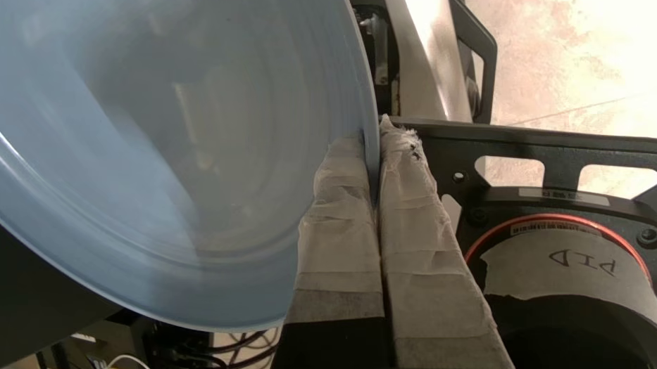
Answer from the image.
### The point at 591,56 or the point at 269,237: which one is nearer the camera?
The point at 269,237

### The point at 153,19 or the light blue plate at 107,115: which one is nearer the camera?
The point at 153,19

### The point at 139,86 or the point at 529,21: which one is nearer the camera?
The point at 139,86

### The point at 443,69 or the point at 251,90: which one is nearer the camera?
The point at 251,90

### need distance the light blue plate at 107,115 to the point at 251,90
About 74 millimeters

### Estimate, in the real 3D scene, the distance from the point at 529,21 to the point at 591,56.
About 127 millimeters

